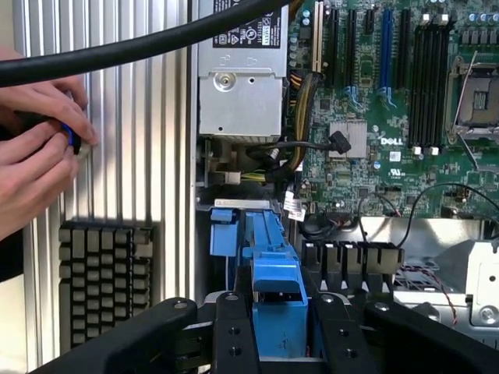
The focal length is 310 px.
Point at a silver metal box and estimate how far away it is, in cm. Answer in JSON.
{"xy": [242, 73], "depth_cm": 22.9}
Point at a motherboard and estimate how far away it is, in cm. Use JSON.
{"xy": [409, 66], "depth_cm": 36.3}
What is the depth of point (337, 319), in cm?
9.4
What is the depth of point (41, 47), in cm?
40.1
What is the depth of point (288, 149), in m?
0.380
